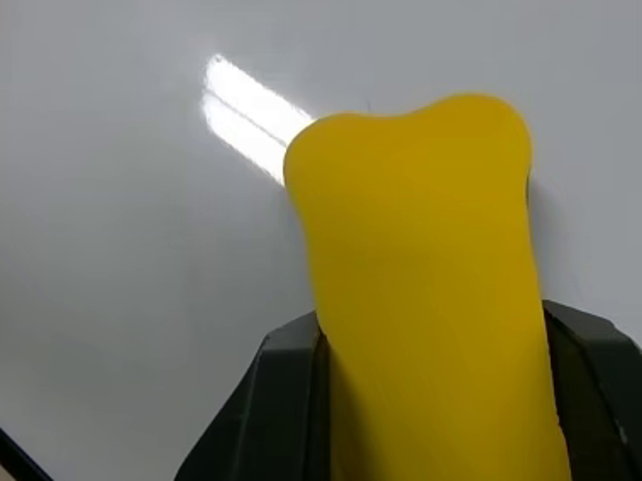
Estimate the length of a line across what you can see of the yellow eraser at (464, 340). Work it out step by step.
Real span ~ 2.7 cm
Edge pixels: (330, 356), (544, 331)
Apparent span = sqrt((544 - 330)**2 + (356 - 331)**2) = 215 px
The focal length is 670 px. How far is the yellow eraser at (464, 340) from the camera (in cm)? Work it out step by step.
Depth = focal length * real span / apparent span = 670 * 2.7 / 215 = 8.4 cm
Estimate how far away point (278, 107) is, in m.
0.12
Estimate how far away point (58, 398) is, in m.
0.12
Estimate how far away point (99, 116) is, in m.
0.13
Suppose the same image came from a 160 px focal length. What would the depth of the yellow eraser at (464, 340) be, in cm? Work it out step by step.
Depth = focal length * real span / apparent span = 160 * 2.7 / 215 = 2.0 cm
